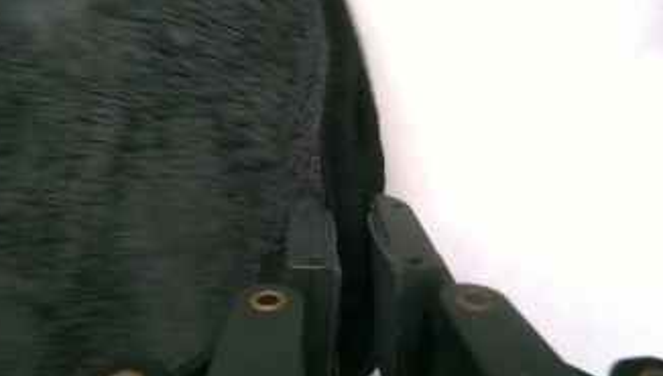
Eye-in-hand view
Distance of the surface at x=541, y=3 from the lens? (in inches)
8 in
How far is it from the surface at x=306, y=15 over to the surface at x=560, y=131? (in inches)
4 in
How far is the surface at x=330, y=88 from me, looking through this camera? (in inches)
5 in
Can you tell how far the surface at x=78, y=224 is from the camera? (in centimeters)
10 cm
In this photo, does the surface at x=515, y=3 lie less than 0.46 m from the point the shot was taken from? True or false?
True
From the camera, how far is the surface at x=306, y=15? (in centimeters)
16 cm
